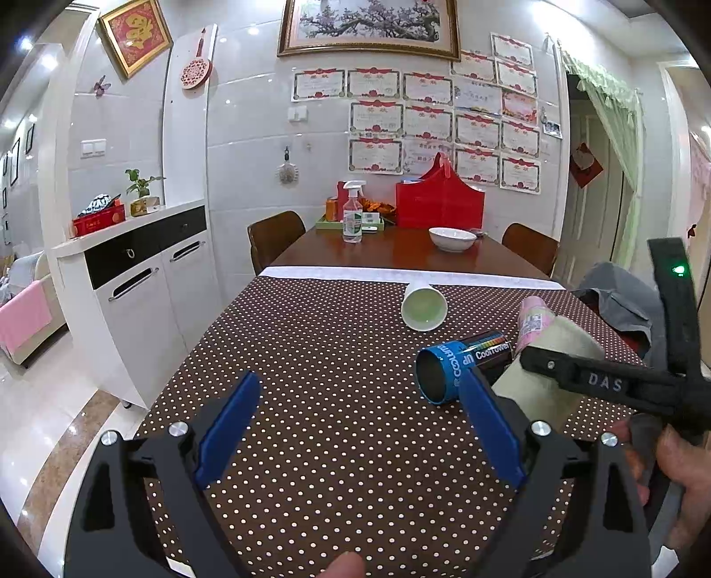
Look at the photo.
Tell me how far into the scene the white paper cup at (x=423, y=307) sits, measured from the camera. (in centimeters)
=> The white paper cup at (x=423, y=307) has a depth from the camera of 43.7 centimeters.
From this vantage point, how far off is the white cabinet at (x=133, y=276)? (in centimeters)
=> The camera sees the white cabinet at (x=133, y=276) at a depth of 85.6 centimeters.
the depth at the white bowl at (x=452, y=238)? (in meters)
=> The camera sees the white bowl at (x=452, y=238) at a depth of 0.835 meters.
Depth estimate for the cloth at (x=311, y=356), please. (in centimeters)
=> The range from the camera to the cloth at (x=311, y=356) is 37.2 centimeters.
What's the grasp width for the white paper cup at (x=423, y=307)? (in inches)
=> The estimated width of the white paper cup at (x=423, y=307) is 3.0 inches.
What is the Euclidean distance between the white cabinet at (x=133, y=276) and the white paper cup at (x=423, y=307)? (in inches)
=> In the real scene, the white cabinet at (x=133, y=276) and the white paper cup at (x=423, y=307) are separated by 44.3 inches, point to point.
